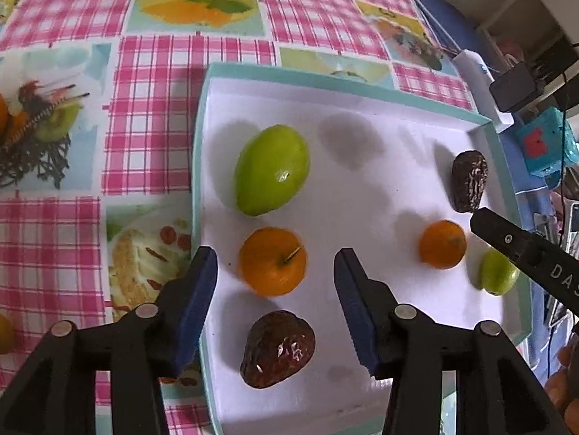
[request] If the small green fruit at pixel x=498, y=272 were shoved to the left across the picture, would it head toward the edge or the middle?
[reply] the middle
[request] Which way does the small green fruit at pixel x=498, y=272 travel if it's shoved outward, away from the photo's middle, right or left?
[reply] right
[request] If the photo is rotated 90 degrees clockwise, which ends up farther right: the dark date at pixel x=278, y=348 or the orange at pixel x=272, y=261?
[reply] the orange
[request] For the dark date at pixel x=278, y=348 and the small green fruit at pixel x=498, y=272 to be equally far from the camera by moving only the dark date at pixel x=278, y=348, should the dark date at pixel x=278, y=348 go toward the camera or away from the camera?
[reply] away from the camera
